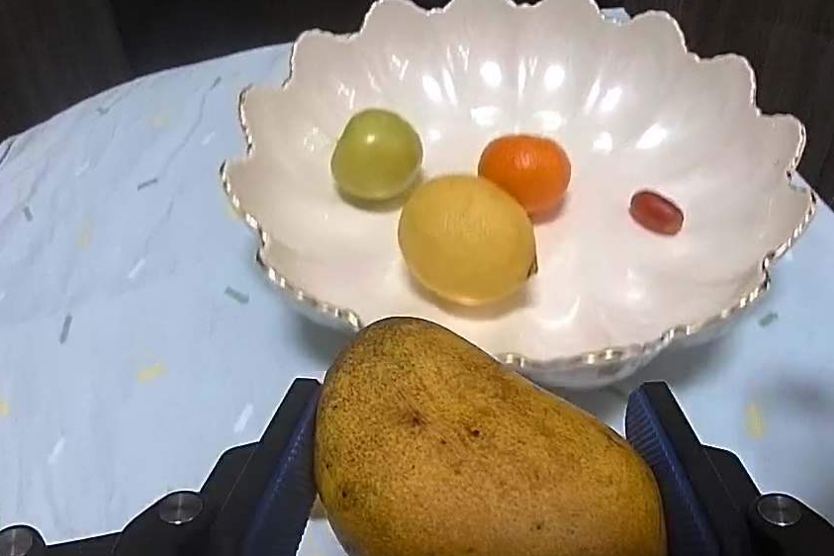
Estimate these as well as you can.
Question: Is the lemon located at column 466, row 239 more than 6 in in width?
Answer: nope

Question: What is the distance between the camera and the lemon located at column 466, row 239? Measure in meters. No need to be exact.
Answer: 0.25 m

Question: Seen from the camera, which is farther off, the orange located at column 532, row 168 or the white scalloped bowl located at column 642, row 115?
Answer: the white scalloped bowl

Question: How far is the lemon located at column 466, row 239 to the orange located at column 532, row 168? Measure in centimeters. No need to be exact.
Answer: 6 cm

